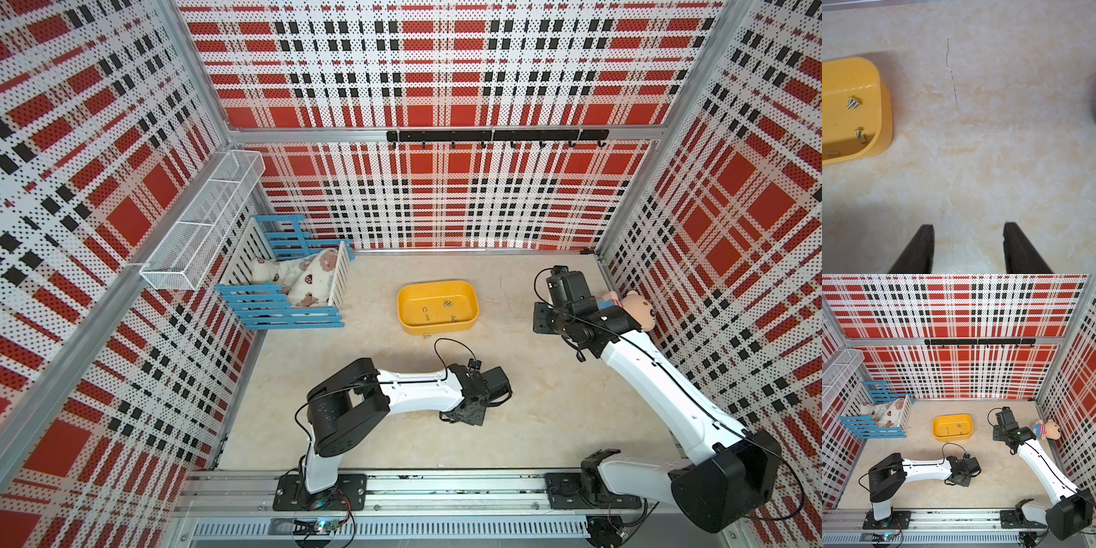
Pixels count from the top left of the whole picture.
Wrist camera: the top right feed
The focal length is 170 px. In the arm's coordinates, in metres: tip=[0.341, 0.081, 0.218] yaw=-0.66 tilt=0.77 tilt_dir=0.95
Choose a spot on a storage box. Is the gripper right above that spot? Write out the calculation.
Storage box: at (885, 116)
Where the gripper would land: (971, 210)
Gap right in the image ≈ -0.141 m
Gap up in the image ≈ 0.139 m
Image right, in the arm's axes = (cos(yaw), sin(yaw)) = (cos(-0.66), sin(-0.66)) = (0.790, -0.613)
Image up, in the arm's axes = (-sin(yaw), cos(yaw)) = (0.613, 0.790)
Move = gap right * image right + gap up * image up = -0.141 * (0.790, -0.613) + 0.139 * (0.613, 0.790) = (-0.026, 0.196) m
Goal = tip + move = (0.341, 0.081) + (-0.026, 0.196) = (0.315, 0.277) m
Length of the move = sqrt((-0.026)^2 + 0.196^2) = 0.198 m
Lined up (within 0.02 m)? 0.198 >= 0.02, so no
